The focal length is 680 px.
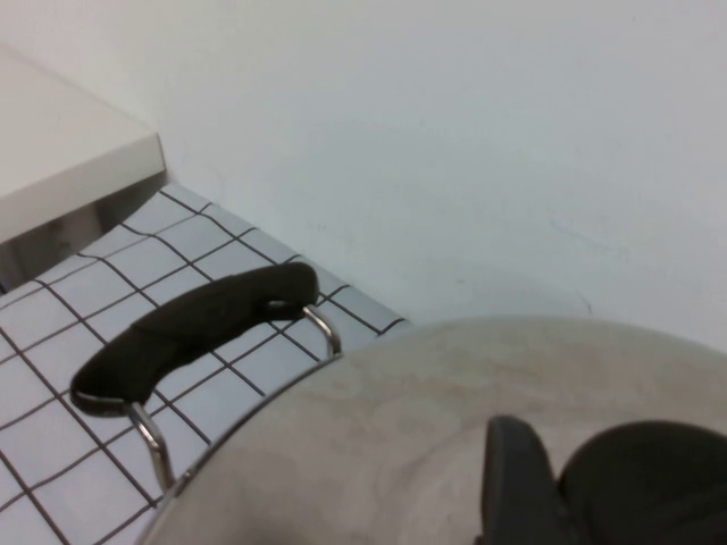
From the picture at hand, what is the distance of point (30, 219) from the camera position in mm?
466

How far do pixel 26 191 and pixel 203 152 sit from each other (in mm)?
119

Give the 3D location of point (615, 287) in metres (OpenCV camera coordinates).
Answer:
(0.115, 0.003, 0.304)

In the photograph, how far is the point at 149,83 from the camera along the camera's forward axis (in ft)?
1.602

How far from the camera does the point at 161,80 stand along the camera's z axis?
475 millimetres

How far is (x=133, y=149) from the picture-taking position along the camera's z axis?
0.506 m

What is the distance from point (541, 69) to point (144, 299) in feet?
0.922

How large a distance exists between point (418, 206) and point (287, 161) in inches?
4.12

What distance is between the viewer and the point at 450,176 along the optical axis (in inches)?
13.32

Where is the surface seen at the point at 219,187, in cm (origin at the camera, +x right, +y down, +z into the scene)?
(-9.8, -6.8, 50.0)

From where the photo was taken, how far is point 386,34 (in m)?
0.323

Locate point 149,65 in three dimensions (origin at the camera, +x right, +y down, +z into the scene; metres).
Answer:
(-0.141, -0.149, 0.475)

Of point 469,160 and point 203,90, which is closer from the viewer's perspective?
point 469,160

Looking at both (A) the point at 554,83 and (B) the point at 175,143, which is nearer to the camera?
(A) the point at 554,83

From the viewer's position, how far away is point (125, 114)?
1.735 ft

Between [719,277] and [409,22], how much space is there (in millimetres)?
170

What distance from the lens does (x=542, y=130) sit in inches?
11.48

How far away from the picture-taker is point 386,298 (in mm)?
421

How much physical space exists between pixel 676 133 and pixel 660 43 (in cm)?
3.3

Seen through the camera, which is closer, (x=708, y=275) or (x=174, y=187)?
(x=708, y=275)

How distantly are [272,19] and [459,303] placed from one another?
185 mm
